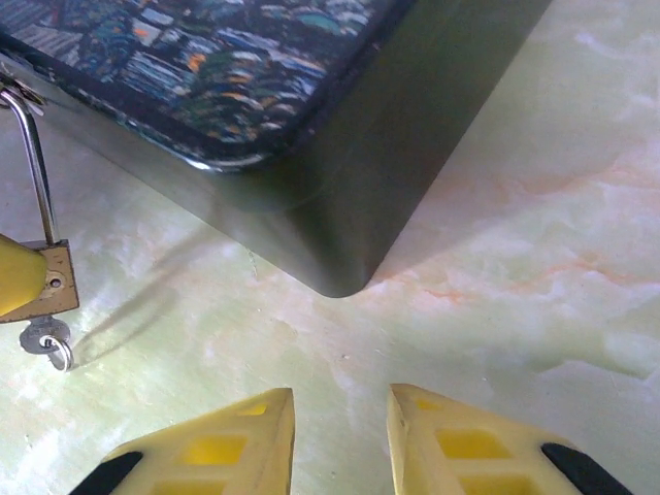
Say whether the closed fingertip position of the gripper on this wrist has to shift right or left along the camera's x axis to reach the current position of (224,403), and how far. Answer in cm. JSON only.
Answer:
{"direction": "left", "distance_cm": 3.8}

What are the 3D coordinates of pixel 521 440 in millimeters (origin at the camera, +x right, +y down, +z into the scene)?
(30, 31, 64)

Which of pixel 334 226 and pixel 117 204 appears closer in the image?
pixel 334 226

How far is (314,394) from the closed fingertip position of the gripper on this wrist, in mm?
38

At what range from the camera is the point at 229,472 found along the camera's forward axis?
5.9 cm

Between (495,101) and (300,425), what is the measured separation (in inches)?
5.41

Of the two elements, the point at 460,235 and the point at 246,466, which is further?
the point at 460,235

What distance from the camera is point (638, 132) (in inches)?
5.36

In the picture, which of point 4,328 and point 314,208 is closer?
point 314,208

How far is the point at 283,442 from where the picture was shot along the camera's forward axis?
80mm

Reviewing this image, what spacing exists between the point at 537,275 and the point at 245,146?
0.102m

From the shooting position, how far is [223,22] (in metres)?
0.079

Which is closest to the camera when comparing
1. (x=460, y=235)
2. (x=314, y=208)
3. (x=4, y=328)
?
(x=314, y=208)

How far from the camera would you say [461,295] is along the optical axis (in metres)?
0.129

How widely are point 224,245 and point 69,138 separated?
4.82 inches

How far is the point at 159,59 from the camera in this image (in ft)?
0.256

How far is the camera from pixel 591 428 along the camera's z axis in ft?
0.350

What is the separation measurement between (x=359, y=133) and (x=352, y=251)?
39 mm

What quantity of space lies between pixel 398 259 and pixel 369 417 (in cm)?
5.2

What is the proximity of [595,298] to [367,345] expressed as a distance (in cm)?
7.0

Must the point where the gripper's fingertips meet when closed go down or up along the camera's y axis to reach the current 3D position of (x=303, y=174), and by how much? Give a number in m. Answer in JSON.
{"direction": "up", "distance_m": 0.050}

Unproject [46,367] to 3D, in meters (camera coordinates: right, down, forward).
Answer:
(-0.113, 0.047, 0.157)

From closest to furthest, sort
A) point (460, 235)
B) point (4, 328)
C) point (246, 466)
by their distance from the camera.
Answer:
1. point (246, 466)
2. point (460, 235)
3. point (4, 328)

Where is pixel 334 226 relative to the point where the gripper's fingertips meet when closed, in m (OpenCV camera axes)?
(-0.001, -0.042, 0.002)

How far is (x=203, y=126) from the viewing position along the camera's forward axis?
0.230 ft

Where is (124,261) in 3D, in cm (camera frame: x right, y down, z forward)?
(-8.8, 0.6, 16.8)

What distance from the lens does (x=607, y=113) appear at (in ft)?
0.465
